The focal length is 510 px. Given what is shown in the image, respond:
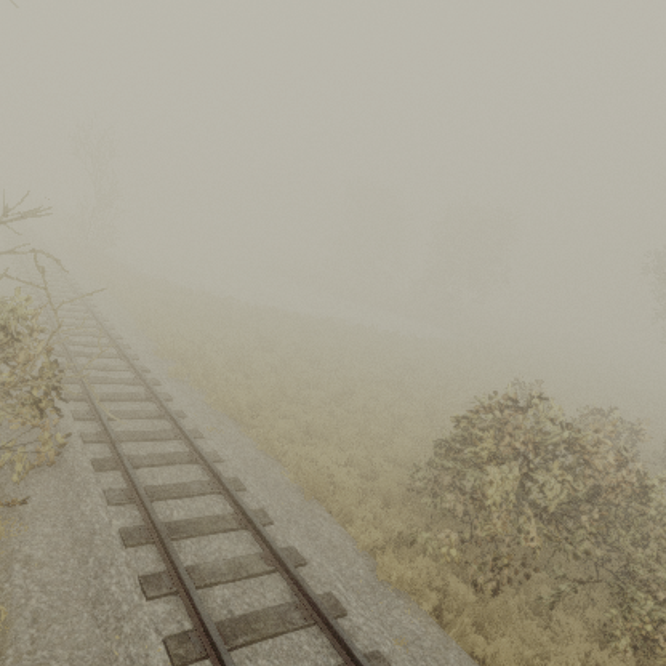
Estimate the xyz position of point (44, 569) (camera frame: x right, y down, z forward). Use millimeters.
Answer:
(-3843, 3096, 6924)

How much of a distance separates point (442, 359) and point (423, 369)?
456cm

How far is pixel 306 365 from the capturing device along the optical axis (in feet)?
66.1

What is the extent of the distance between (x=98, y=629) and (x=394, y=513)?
6.17m

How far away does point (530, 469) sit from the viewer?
960 cm

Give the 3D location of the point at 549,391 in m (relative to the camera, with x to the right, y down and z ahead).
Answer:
(11.43, 2.97, 28.37)

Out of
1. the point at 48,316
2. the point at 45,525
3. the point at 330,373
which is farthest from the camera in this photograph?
the point at 330,373

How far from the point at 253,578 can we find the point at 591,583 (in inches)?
249

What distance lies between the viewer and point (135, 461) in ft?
31.6

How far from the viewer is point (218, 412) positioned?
13640 millimetres

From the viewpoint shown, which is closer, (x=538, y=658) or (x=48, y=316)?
(x=538, y=658)

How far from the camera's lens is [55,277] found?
2277 cm

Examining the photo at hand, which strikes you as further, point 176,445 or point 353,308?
point 353,308

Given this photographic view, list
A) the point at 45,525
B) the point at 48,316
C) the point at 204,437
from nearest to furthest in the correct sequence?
the point at 45,525
the point at 204,437
the point at 48,316

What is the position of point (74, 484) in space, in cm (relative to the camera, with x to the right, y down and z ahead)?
(-436, 251, 867)

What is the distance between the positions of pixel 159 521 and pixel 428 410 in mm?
12516

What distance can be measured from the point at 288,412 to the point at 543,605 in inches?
298

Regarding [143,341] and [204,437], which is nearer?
[204,437]
